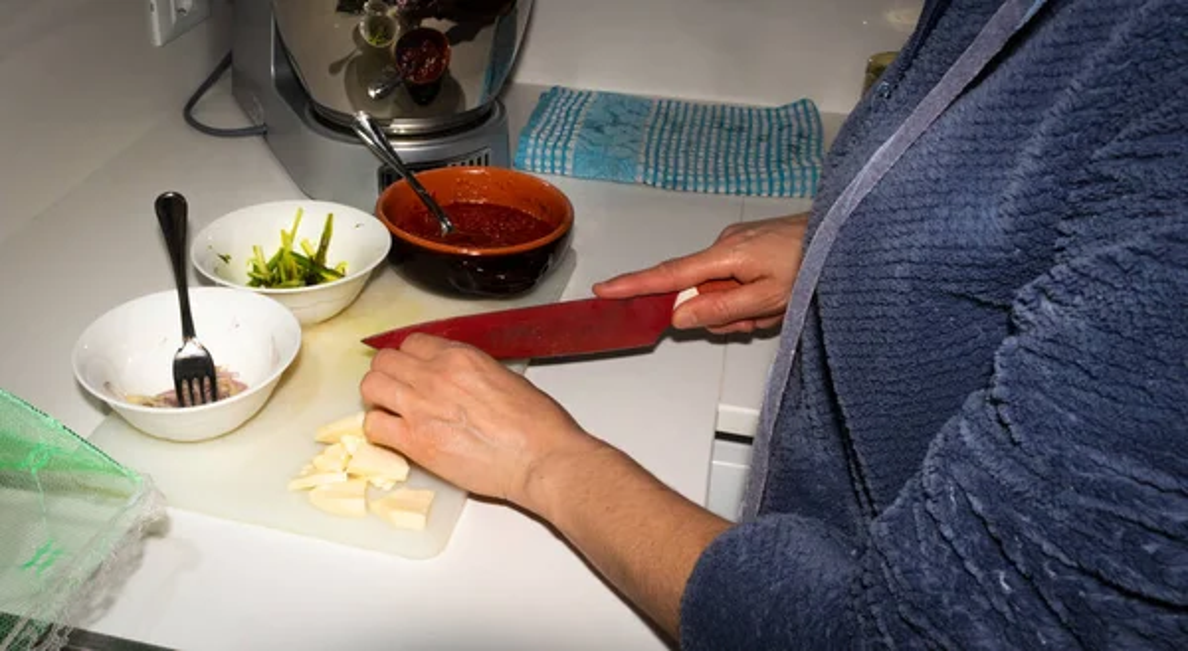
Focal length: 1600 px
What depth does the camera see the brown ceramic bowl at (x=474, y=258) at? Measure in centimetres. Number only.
112.0
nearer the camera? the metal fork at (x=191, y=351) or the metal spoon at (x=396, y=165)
metal fork
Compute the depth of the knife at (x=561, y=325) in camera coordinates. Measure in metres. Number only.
1.087
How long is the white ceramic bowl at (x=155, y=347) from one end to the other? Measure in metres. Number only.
0.147
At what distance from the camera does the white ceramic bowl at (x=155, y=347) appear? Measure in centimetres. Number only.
103.5
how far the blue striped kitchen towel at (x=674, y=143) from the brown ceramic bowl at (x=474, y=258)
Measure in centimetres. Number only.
38.7
